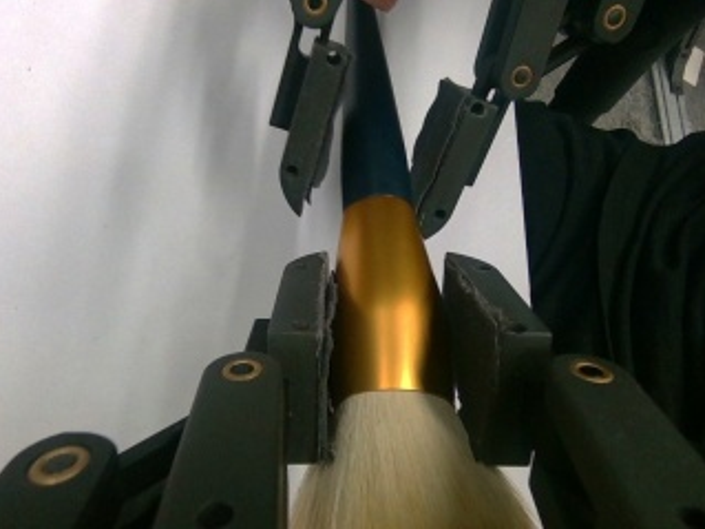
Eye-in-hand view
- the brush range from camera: 2 inches.
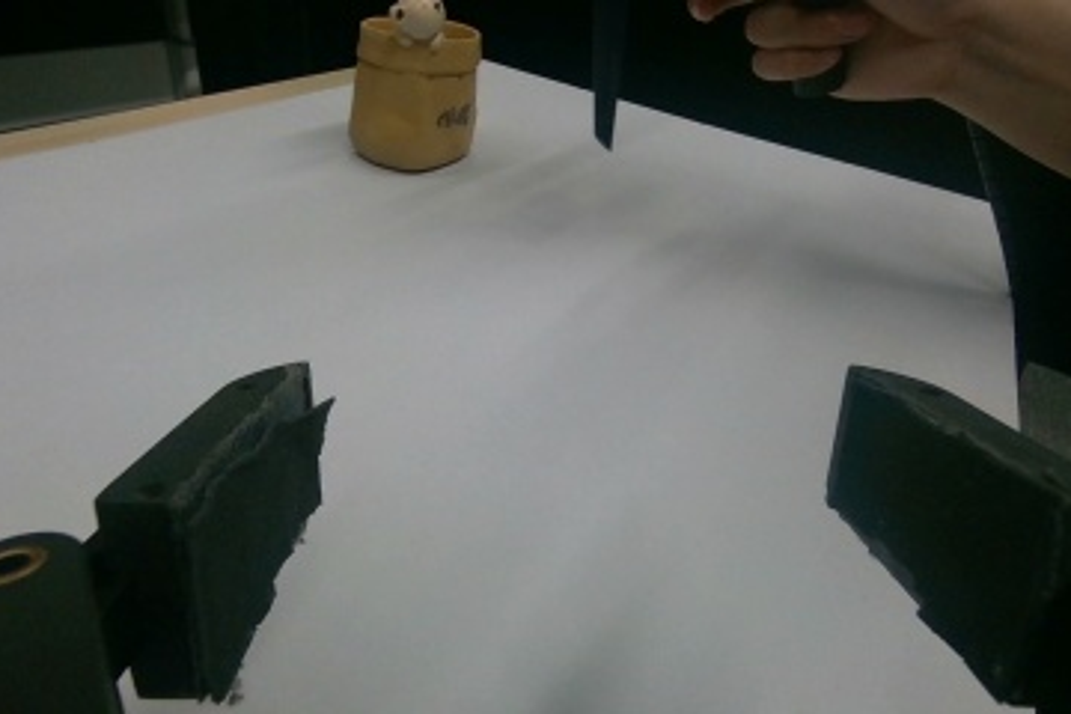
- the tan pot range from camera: 15 inches.
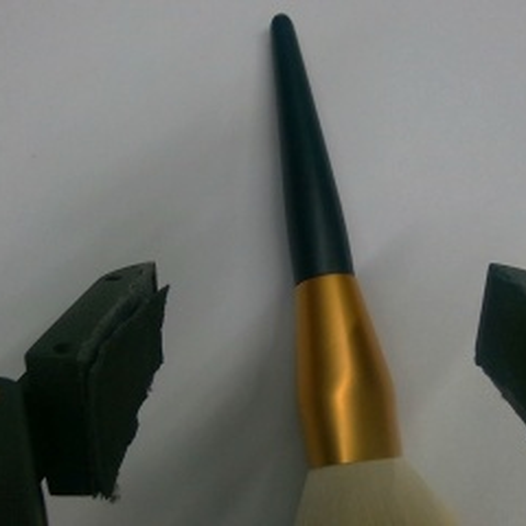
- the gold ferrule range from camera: 5 inches.
